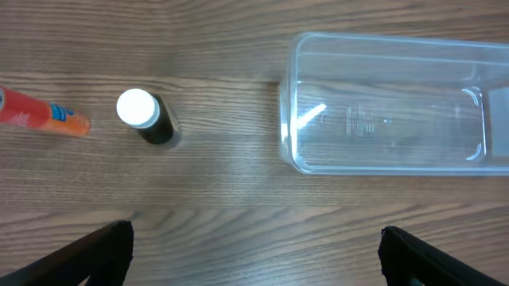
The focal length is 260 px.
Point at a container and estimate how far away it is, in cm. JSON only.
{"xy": [394, 100], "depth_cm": 35.0}
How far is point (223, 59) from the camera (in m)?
0.326
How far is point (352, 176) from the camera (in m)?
0.334
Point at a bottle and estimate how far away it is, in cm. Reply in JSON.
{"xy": [29, 112], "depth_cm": 20.3}
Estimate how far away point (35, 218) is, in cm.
28.6
